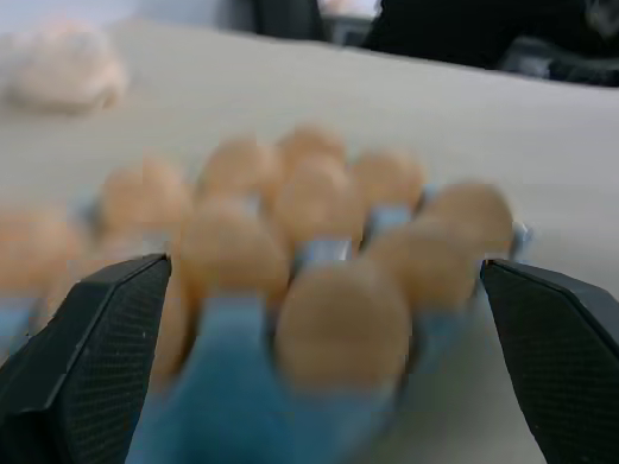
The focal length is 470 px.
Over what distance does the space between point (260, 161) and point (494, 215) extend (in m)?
0.105

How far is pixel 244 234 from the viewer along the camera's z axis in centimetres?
15.1

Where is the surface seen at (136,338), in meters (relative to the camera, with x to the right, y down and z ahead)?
(-0.031, 0.019, 0.083)

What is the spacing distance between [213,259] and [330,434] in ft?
0.204

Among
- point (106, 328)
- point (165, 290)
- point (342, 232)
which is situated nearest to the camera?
point (106, 328)

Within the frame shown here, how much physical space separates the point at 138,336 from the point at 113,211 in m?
0.119

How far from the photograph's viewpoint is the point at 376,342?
121mm

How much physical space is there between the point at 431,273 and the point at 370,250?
2.2 centimetres

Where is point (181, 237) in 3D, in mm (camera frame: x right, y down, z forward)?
(-43, 2, 156)

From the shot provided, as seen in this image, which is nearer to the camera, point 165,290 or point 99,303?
point 99,303

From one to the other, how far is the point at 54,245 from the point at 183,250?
0.157ft

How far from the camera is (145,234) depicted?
0.178 meters

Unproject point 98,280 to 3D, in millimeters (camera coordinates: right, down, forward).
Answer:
(-36, 8, 78)

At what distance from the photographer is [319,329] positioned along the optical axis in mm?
122

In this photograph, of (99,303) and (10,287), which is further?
(10,287)

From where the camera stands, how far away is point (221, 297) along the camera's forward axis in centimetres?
14.1

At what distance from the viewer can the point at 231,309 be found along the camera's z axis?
13.6cm

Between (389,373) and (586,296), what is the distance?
5.7 cm

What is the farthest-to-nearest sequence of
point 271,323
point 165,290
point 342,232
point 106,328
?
point 342,232 → point 271,323 → point 165,290 → point 106,328

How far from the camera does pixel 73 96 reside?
1.336 ft

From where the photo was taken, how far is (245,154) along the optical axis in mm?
221

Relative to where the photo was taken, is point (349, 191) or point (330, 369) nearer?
point (330, 369)

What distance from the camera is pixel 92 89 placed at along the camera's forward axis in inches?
16.00
